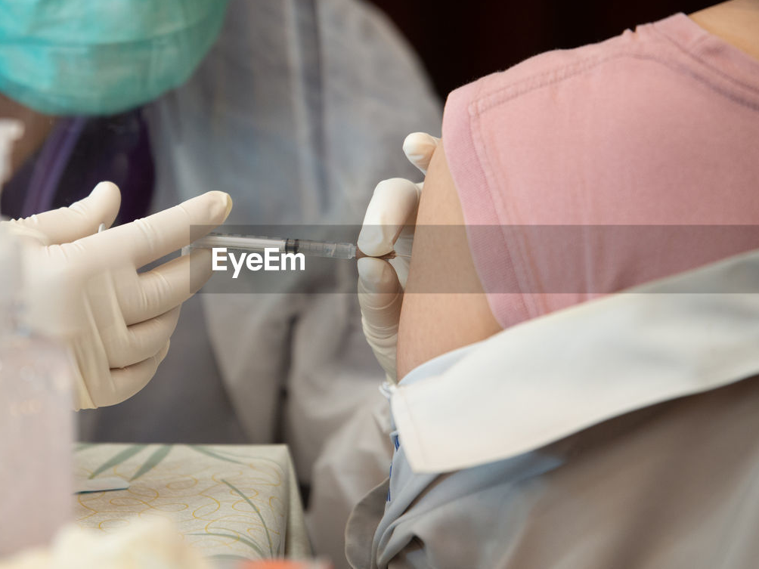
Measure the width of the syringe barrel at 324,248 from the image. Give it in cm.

It's about 0.8 cm across.

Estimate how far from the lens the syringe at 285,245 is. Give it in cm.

It's roughly 62.1 cm from the lens.

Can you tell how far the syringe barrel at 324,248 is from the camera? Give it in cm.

62.8 cm.

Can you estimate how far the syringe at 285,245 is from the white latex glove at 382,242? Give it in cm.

Roughly 6.0 cm.

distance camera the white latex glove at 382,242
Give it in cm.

59.7 cm or so.

